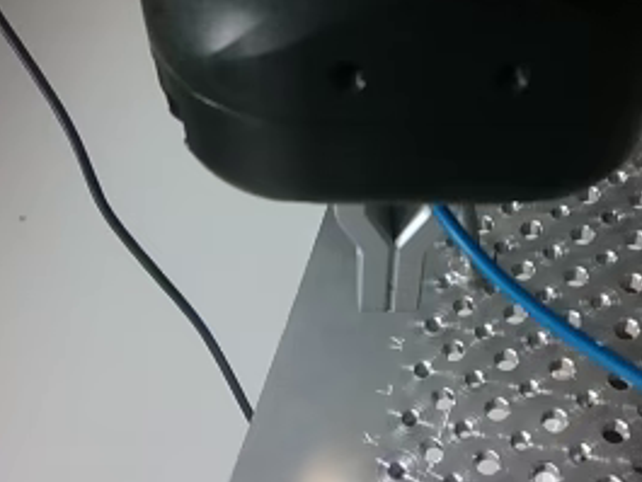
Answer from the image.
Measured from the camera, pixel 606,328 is 273 mm away.
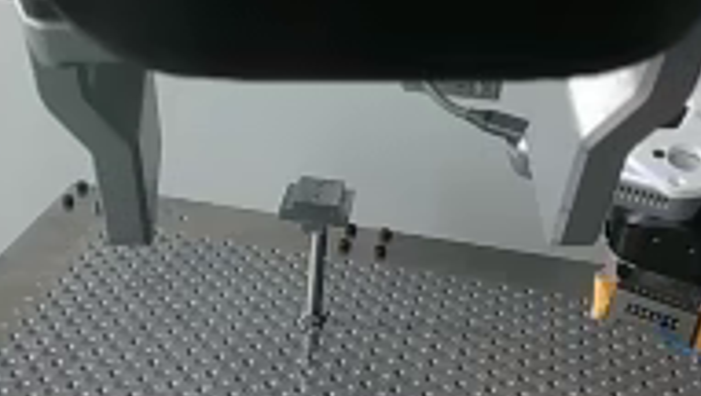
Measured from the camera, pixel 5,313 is 775 mm away.
